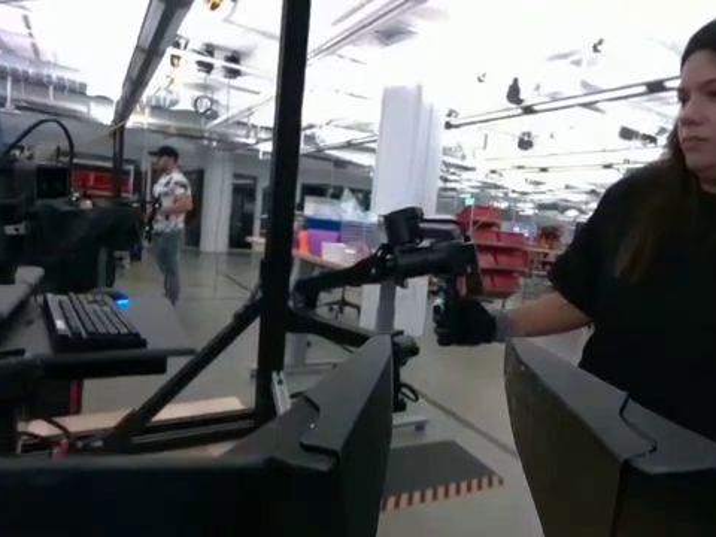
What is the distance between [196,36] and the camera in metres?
5.131

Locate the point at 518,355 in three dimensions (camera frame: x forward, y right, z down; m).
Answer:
(0.093, 0.032, 0.017)

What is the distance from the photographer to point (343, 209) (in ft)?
11.539

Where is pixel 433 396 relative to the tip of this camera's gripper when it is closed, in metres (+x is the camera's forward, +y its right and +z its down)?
(3.500, 0.554, 0.944)

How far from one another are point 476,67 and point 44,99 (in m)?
4.117

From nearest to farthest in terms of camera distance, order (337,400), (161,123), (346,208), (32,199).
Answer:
(337,400) → (32,199) → (346,208) → (161,123)

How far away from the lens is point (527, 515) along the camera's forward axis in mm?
2202

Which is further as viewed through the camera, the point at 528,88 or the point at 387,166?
the point at 528,88

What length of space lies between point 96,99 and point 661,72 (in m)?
5.229

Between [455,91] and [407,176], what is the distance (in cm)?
135.8

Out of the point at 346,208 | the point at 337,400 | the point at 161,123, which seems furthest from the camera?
the point at 161,123

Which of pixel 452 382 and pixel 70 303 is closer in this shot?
pixel 70 303

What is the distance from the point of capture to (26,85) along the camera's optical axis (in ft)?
15.746

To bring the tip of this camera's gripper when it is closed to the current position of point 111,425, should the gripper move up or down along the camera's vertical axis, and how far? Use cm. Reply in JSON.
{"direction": "down", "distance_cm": 22.5}

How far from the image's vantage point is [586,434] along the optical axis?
0.065 metres

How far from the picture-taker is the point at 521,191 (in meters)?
4.989

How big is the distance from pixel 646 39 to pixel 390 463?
405.6 centimetres

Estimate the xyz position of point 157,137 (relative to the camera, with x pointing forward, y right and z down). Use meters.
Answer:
(5.233, -2.061, -1.353)

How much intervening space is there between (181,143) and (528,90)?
11.931 feet

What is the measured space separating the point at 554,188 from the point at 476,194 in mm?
805

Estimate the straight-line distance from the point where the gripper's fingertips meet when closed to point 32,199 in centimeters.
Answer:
62.4

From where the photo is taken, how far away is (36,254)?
1.840ft

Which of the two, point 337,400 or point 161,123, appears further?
point 161,123

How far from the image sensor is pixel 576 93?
4.421 m

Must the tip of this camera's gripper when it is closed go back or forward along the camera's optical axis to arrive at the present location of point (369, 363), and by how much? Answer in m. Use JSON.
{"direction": "back", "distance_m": 0.018}

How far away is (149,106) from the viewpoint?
17.019 ft

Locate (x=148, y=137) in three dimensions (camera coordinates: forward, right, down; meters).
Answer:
(5.205, -2.138, -1.344)
